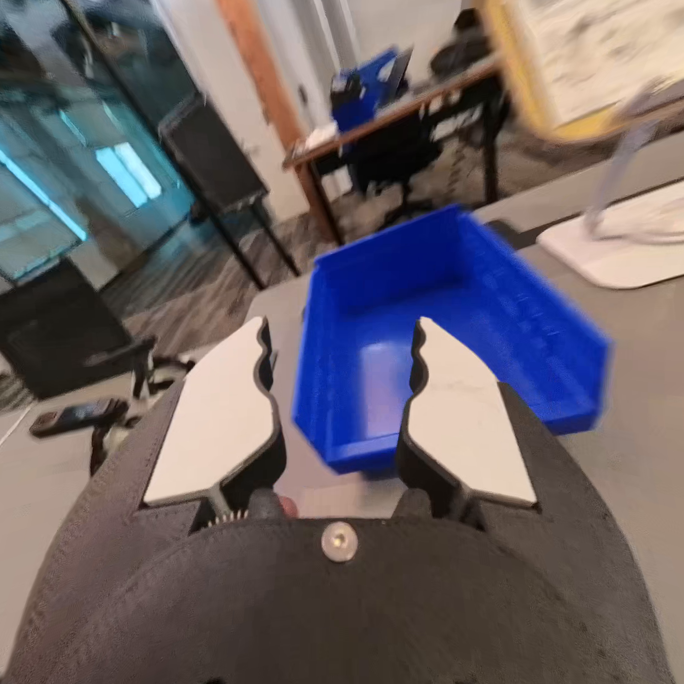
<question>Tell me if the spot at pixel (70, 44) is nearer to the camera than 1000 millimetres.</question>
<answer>No</answer>
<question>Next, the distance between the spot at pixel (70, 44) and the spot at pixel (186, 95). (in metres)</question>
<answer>Around 1.246 metres</answer>
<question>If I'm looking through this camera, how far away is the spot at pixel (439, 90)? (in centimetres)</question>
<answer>Around 124.8 centimetres</answer>
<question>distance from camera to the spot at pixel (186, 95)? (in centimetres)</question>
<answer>Around 395.2 centimetres</answer>
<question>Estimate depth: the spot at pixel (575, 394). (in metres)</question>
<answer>Around 0.208 metres</answer>
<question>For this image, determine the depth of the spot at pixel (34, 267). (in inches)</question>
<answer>Around 164.3 inches</answer>
